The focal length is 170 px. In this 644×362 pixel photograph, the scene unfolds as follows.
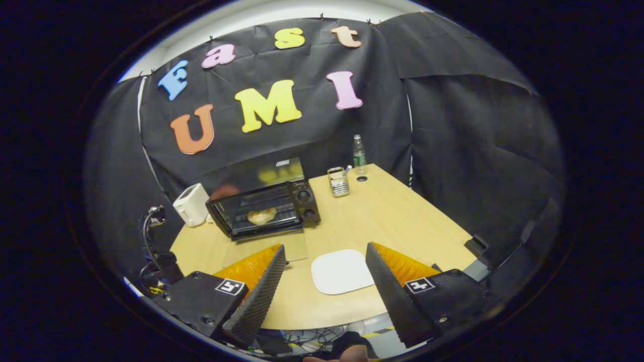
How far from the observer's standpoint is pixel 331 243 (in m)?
0.459

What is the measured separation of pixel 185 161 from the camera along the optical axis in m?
0.722

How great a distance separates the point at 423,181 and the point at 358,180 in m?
0.677

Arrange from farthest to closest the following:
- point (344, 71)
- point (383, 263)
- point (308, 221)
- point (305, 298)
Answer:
1. point (344, 71)
2. point (308, 221)
3. point (305, 298)
4. point (383, 263)

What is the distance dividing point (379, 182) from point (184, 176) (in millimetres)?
1163

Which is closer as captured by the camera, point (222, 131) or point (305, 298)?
point (305, 298)

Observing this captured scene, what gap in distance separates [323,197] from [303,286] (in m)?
0.440

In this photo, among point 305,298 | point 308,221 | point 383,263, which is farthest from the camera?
point 308,221

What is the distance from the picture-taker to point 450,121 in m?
0.650

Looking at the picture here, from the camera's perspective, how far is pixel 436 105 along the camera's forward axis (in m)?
0.690

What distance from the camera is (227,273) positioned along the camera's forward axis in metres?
0.080

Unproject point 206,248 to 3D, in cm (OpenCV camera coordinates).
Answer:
(-45.9, 28.4, 46.5)

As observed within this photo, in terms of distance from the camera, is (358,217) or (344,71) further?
(344,71)

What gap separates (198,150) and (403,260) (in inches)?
42.97

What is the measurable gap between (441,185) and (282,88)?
1.275 metres

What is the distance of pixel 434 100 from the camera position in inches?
26.79

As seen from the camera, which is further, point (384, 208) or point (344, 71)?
point (344, 71)

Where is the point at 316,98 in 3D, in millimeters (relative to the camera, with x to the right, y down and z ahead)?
(-37, -593, 841)

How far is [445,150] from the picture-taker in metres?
0.787

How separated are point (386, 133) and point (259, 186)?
92.3 centimetres

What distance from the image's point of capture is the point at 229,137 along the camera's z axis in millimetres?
815

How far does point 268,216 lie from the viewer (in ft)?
1.758

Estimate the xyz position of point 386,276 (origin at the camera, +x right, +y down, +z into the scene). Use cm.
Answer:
(4.3, 6.9, 8.5)
